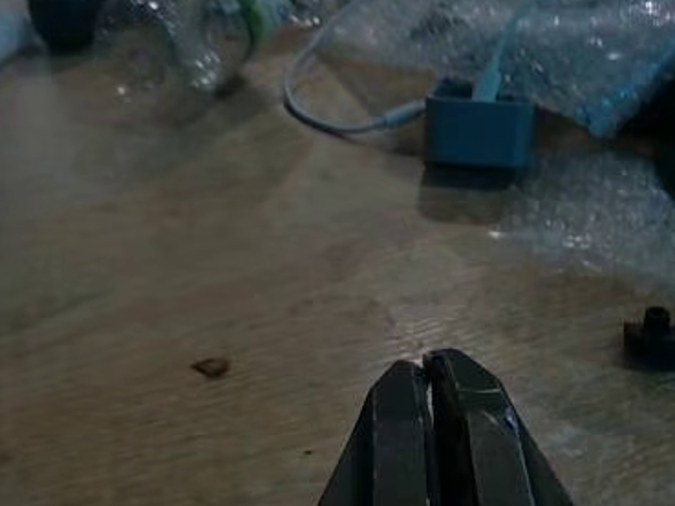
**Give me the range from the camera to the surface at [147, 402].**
~20.9cm.

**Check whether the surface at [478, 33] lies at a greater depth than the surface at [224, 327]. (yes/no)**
Yes.

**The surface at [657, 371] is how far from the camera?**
~20.8cm.

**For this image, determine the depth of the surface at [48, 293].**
~25.6cm.

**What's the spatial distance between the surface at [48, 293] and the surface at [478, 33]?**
~20.1cm.

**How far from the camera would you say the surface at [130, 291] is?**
~25.5cm.

